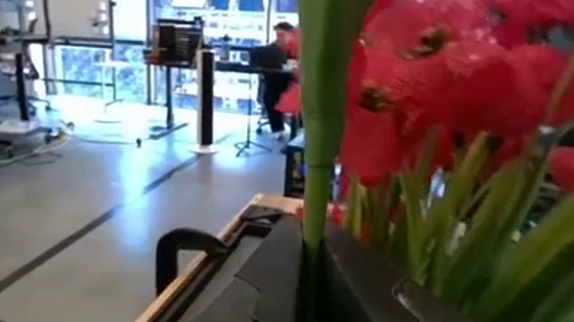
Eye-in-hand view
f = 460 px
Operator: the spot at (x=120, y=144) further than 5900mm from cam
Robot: no
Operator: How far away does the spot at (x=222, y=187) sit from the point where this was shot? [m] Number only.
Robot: 3.177
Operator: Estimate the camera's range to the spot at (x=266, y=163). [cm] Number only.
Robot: 371.7
